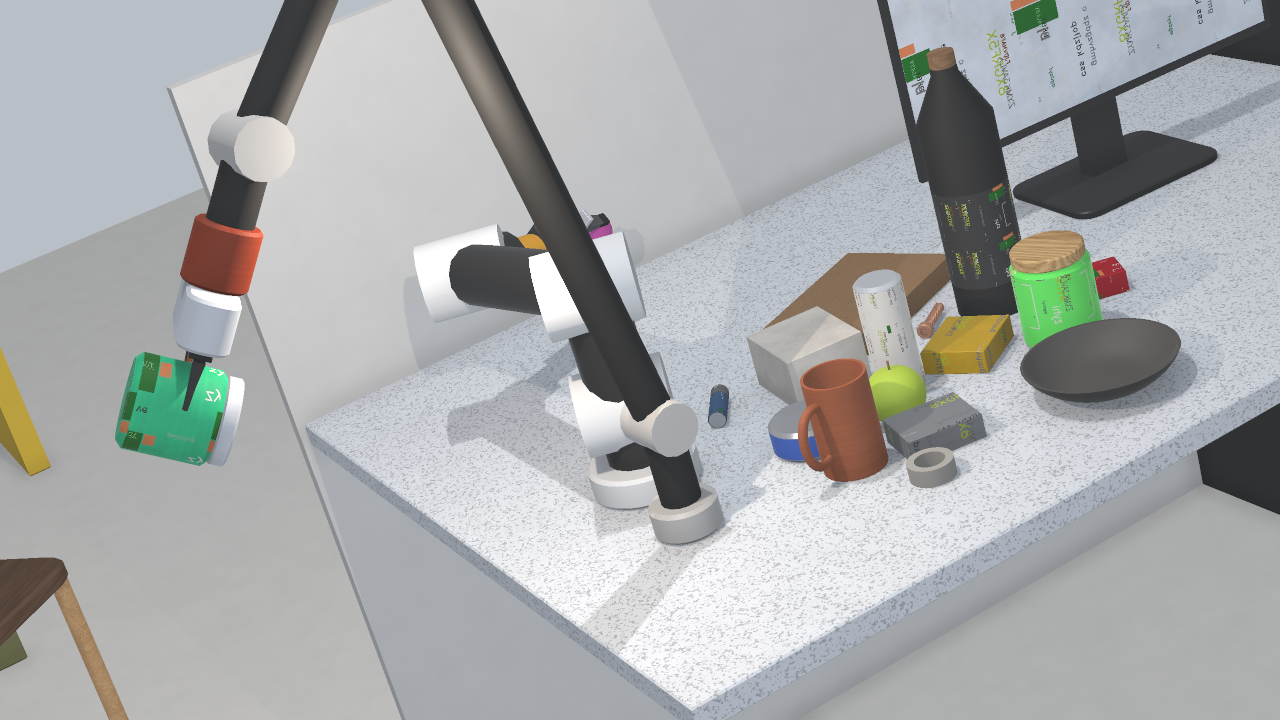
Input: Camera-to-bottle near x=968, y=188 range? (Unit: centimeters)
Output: around 244 centimeters
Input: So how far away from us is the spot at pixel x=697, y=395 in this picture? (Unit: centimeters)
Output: around 253 centimeters
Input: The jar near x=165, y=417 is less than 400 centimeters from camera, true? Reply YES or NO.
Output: YES
